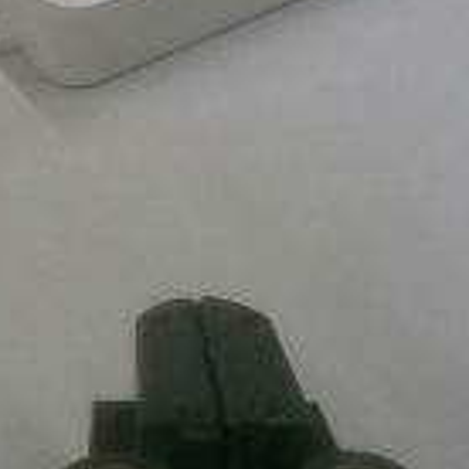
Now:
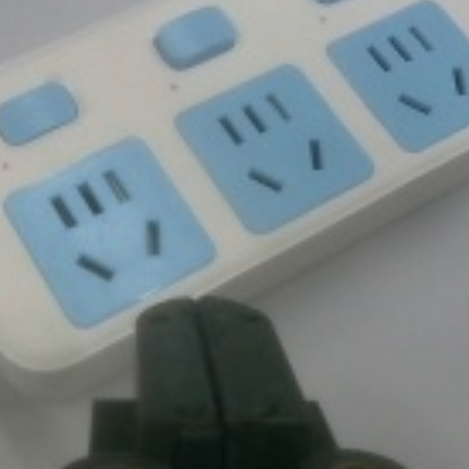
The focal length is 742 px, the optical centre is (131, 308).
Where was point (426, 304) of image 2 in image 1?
[377, 31]
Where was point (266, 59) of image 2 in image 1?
out of view
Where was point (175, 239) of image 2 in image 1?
out of view
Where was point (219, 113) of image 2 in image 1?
out of view
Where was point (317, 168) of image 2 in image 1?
out of view
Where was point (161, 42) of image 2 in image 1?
out of view
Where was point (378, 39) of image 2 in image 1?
out of view
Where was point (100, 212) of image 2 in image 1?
out of view
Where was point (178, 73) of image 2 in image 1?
out of view
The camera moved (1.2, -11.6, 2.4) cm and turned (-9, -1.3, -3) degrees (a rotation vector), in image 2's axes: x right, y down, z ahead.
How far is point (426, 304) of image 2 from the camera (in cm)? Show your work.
In image 1: (377, 31)
Lens distortion: small
Without the rotation = (377, 31) rotated by (9, 1.3, 3) degrees = (434, -99)
Disparity in y = -99 − 304 = -403 px
Pixels from centre = -99 − 308 = -407 px
Depth = (focal length × move down − pixels from centre × move ahead) / disparity = (742 × (-11.6) − (-407) × 2.4) / (-403) = (-8607.2 − (-976.8)) / (-403) = -7630.4 / (-403) = 18.9 cm
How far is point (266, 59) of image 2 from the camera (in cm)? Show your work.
In image 1: out of view, so can't triangulate
Depth by eye ≈ 17.4 cm
